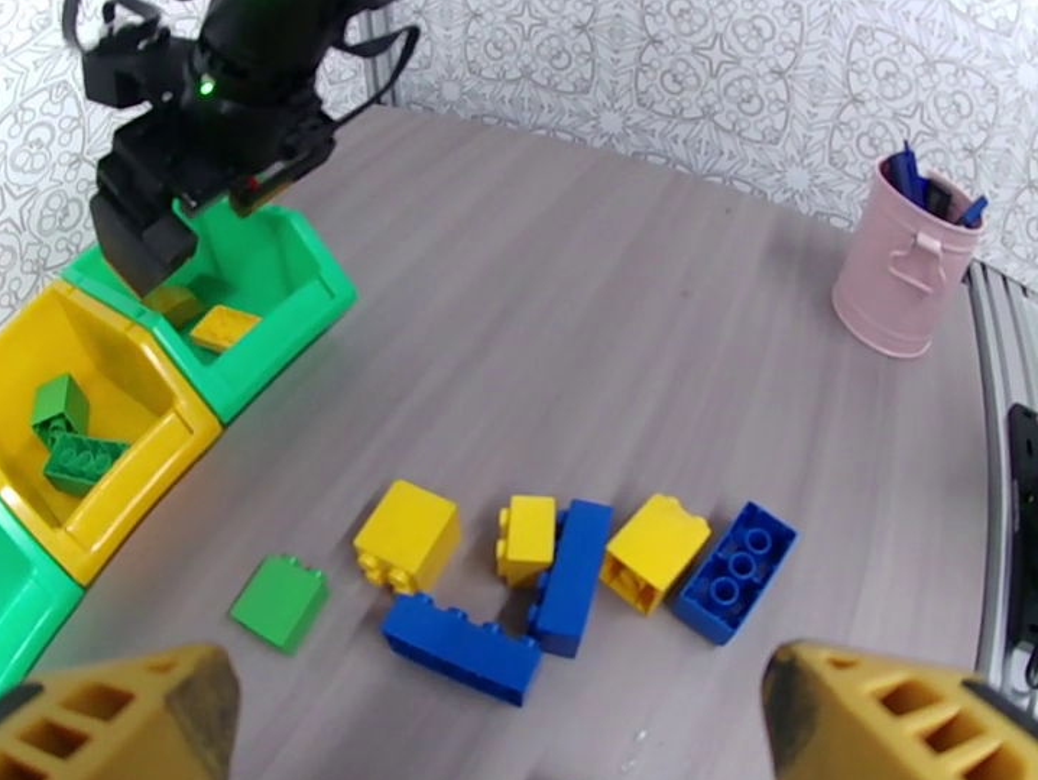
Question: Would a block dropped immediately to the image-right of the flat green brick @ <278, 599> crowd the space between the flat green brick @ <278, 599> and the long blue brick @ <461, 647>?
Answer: Yes

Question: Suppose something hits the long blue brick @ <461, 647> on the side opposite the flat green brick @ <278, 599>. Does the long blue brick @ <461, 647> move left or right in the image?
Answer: Left

